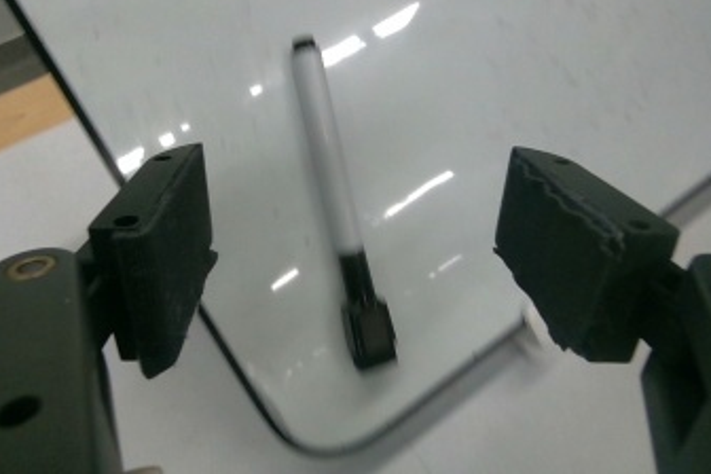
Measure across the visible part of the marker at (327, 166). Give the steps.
Physical size: about 12.0 cm
Edges: (296, 39), (377, 365)
Apparent size = sqrt((377 - 296)^2 + (365 - 39)^2) = 336 px
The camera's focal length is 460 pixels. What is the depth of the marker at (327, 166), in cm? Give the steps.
Depth = focal length * physical size / apparent size = 460 * 12.0 / 336 = 16.4 cm
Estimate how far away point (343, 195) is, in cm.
16.9
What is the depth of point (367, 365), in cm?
16.5
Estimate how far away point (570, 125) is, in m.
0.202
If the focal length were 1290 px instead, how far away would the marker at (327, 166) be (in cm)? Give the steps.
Depth = focal length * physical size / apparent size = 1290 * 12.0 / 336 = 46.1 cm
